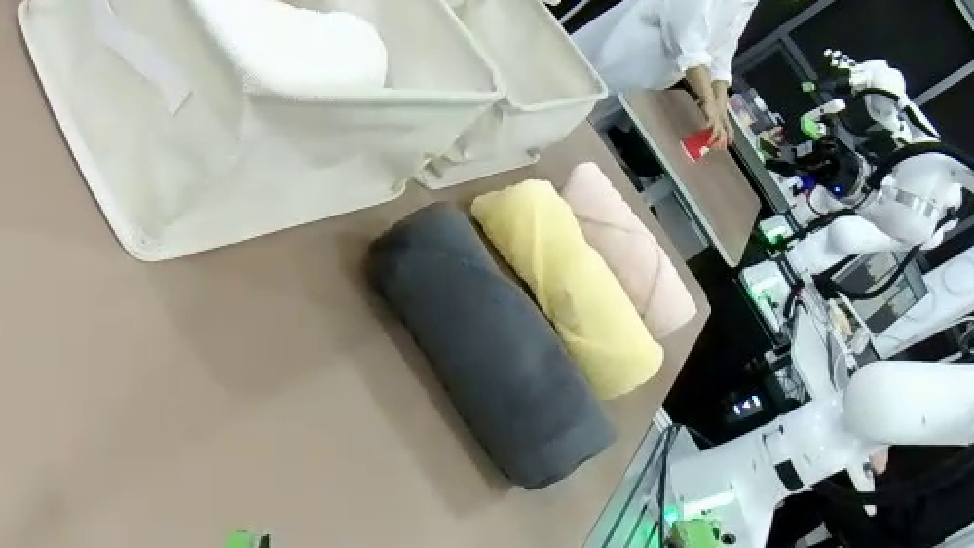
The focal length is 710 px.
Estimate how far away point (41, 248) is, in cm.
32.3
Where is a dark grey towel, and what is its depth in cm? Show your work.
Location: (497, 357)
Edge pixels: (403, 219), (573, 471)
Size in the image = √((573 − 403)² + (471 − 219)²) = 304 px
Real size ≈ 20.6 cm
Distance = focal length × real size ÷ size in the image = 710 × 20.6 ÷ 304 = 48.1 cm
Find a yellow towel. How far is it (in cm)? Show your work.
Location: (524, 219)
Edge pixels: (506, 190), (638, 386)
Size in the image = √((638 − 506)² + (386 − 190)²) = 236 px
Real size ≈ 21.4 cm
Distance = focal length × real size ÷ size in the image = 710 × 21.4 ÷ 236 = 64.4 cm
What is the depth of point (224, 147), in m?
0.330
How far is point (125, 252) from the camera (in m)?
0.364
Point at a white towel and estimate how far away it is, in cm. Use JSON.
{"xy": [295, 53], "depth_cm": 44.0}
